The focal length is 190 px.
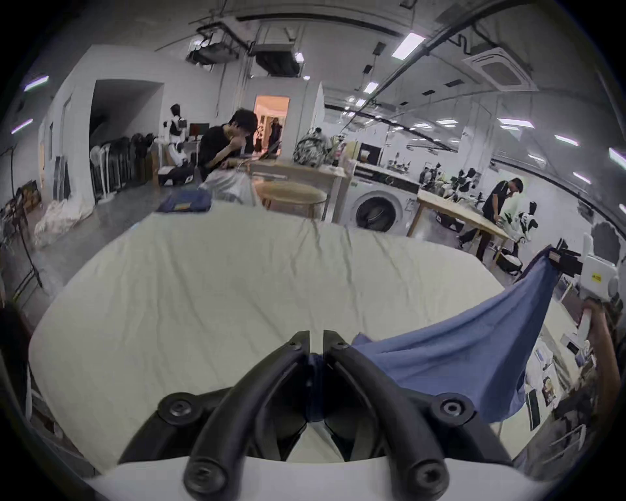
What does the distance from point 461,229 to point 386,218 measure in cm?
355.4

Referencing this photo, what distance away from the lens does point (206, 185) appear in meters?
1.450

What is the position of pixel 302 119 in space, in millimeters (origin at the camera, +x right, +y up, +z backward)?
(-362, 4226, -5011)

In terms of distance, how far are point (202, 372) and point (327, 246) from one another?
594mm

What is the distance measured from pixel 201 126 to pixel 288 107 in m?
2.774

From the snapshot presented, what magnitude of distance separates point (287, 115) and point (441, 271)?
20.642 ft

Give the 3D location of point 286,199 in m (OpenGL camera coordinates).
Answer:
(-0.234, 0.448, -1.564)

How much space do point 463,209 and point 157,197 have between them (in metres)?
4.393

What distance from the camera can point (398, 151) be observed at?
6510 mm

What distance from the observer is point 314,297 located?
1.615 ft

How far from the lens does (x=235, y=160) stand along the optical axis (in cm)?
130.3

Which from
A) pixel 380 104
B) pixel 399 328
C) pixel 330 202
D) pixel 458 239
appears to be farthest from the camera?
pixel 380 104

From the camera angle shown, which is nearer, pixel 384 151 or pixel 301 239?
pixel 301 239

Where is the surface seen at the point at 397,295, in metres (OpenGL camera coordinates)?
(0.273, -0.144, -0.555)

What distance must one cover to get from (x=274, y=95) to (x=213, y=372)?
22.656 feet

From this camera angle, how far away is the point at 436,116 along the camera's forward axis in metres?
5.211

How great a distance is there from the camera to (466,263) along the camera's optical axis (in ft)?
2.833

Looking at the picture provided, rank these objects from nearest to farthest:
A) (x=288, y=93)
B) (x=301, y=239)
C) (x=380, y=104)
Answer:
(x=301, y=239), (x=288, y=93), (x=380, y=104)

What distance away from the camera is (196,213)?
0.737 m

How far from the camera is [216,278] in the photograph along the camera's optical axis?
464mm

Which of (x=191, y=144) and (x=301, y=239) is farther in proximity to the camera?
(x=191, y=144)

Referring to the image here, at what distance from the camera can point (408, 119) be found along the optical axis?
575.1cm

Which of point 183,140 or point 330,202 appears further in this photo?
point 183,140
